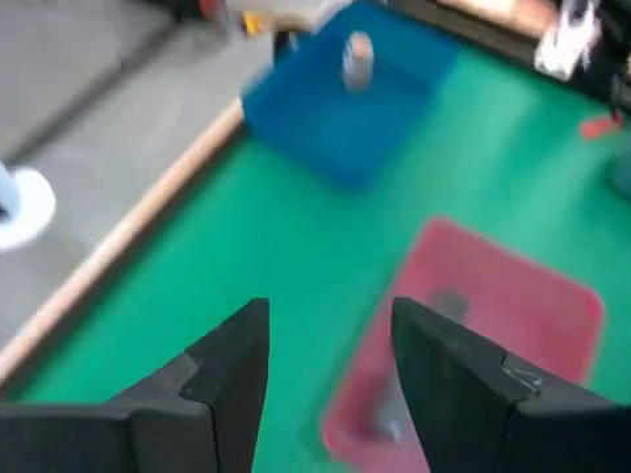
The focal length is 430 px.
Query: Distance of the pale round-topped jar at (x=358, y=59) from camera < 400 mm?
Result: no
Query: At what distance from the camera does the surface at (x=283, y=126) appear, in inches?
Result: It's about 23.0 in away.
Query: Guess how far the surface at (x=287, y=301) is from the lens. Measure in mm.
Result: The surface at (x=287, y=301) sits about 474 mm away.
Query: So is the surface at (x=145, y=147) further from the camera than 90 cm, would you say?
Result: yes
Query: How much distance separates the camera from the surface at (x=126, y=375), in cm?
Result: 42.6 cm, roughly.
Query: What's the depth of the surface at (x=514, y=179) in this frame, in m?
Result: That's 0.570 m.
